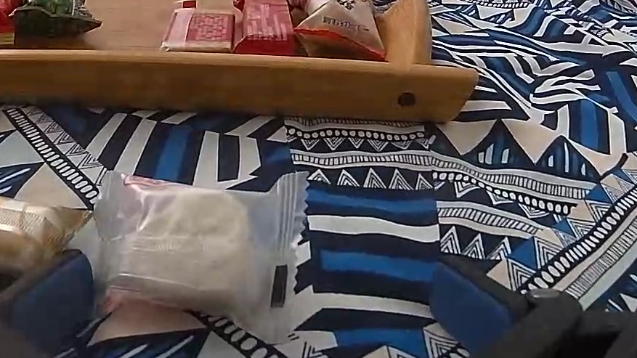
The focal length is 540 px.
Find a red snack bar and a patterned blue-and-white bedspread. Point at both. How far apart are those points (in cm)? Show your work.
Red snack bar: pixel (266, 26), depth ~ 27.1 cm
Patterned blue-and-white bedspread: pixel (633, 147), depth ~ 20.3 cm
Gap across the image ~ 17.5 cm
Depth gap = 27.1 - 20.3 = 6.8 cm
Distance = sqrt(gap across the image**2 + depth gap**2) = sqrt(17.5**2 + 6.8**2) = 18.8 cm
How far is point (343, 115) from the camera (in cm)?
23.7
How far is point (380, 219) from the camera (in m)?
0.18
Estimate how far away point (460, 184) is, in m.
0.19
